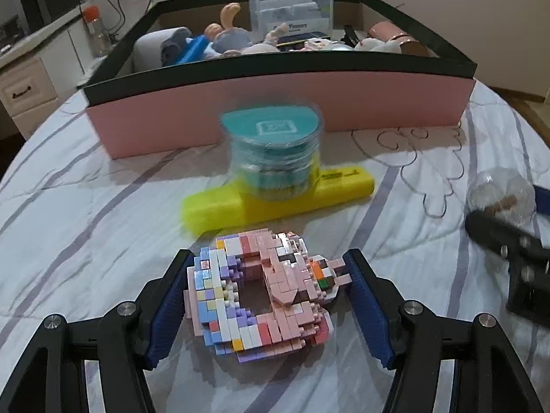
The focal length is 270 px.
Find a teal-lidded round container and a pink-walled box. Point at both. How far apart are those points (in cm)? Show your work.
Teal-lidded round container: at (274, 142), depth ≈ 10.9 cm
Pink-walled box: at (166, 108), depth ≈ 15.0 cm
Offset across the image ≈ 6.8 cm
Depth offset = 15.0 - 10.9 = 4.1 cm
Total distance = √(offset across the image² + depth offset²) = √(6.8² + 4.1²) = 7.9 cm
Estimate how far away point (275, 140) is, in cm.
11.0
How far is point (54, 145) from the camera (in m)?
0.185
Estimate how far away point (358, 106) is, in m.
0.165
